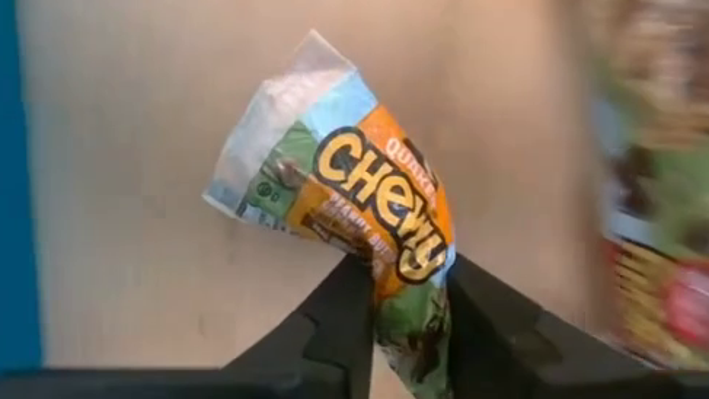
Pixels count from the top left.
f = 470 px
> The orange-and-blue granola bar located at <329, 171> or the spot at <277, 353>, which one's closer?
the spot at <277, 353>
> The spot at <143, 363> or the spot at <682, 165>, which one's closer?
the spot at <682, 165>
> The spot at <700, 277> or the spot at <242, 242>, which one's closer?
the spot at <700, 277>
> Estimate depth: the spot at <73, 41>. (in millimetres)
about 104 mm
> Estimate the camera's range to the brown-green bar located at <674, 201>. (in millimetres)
about 92 mm
